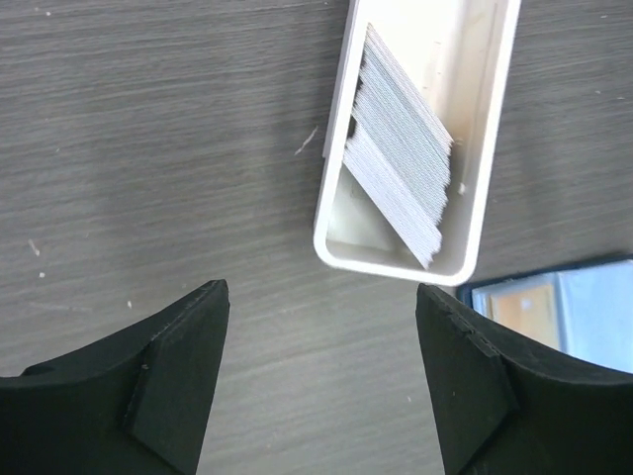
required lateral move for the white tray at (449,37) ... Right.
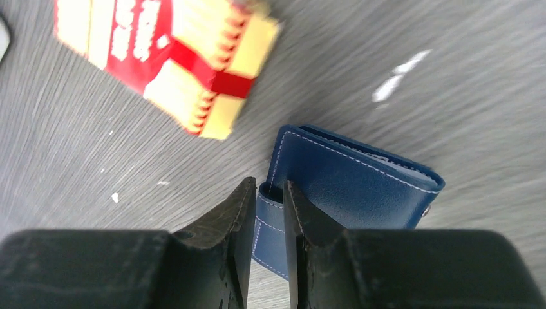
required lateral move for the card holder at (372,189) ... Right.
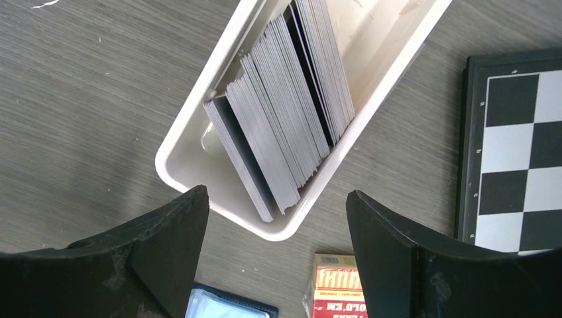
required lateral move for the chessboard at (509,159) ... Right.
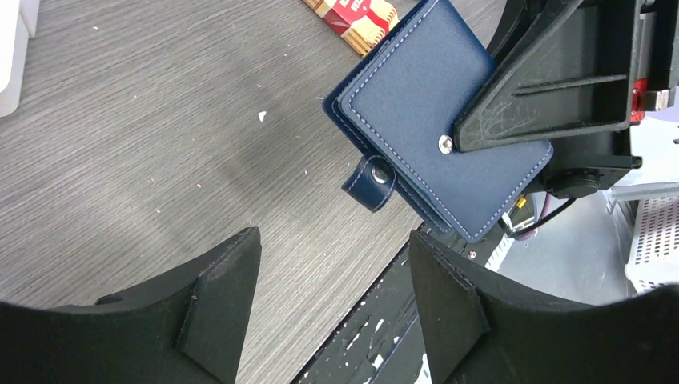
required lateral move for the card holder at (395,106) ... Right.
